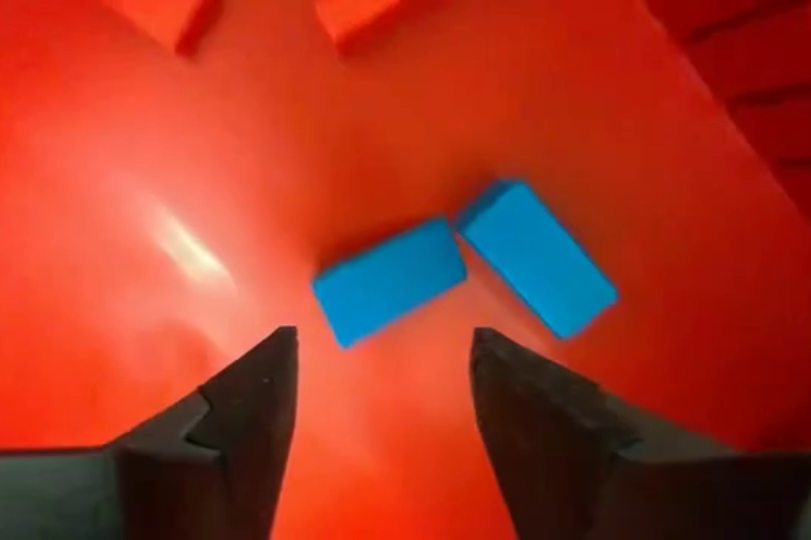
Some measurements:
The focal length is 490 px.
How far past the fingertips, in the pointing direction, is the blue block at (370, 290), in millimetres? 89 millimetres
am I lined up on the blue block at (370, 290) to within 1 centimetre no
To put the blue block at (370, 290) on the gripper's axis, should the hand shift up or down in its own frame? down
